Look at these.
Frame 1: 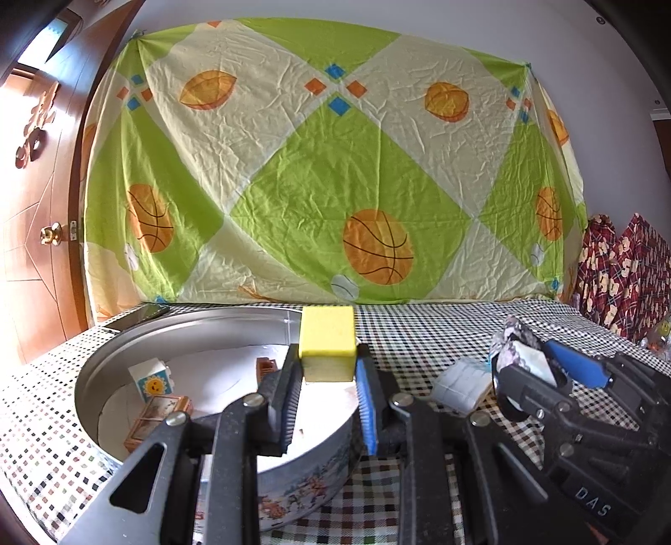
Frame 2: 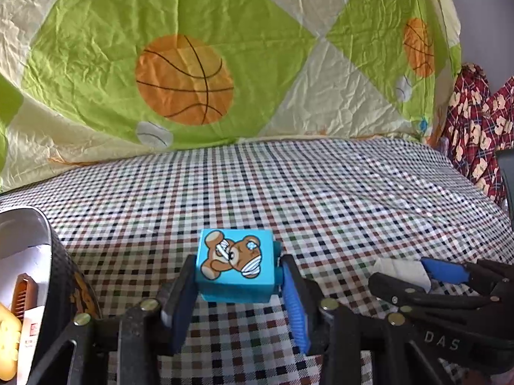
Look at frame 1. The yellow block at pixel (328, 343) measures 2.5 centimetres across.
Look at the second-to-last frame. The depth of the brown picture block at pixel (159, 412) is 16.4 centimetres.
